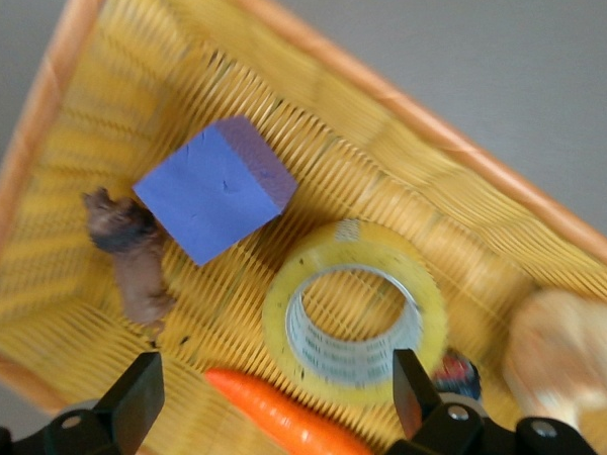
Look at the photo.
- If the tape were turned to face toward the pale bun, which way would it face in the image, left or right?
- right
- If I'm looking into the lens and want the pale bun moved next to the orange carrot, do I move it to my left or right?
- right
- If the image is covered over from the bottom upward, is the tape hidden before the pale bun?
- no
